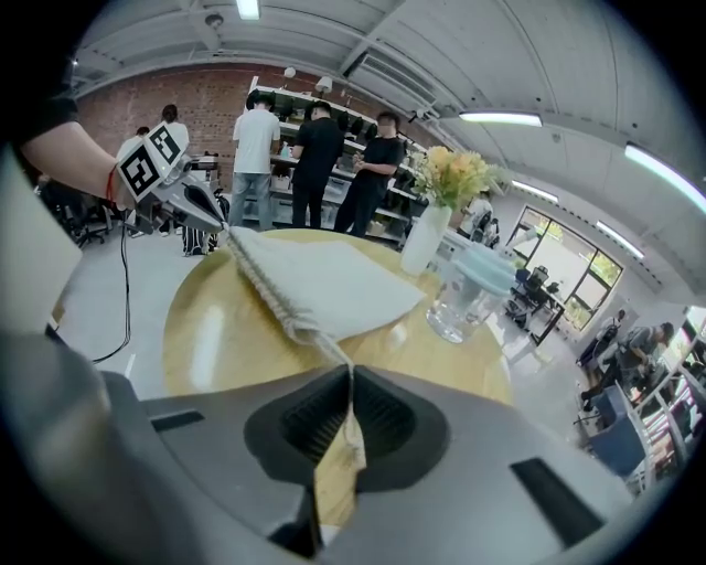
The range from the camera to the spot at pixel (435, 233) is 0.342 m.
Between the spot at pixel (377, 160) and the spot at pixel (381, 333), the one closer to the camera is the spot at pixel (381, 333).
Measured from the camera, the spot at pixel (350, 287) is 0.287 m away.
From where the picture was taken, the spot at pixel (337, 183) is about 2.283 m away.
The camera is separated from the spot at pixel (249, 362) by 0.143 m.
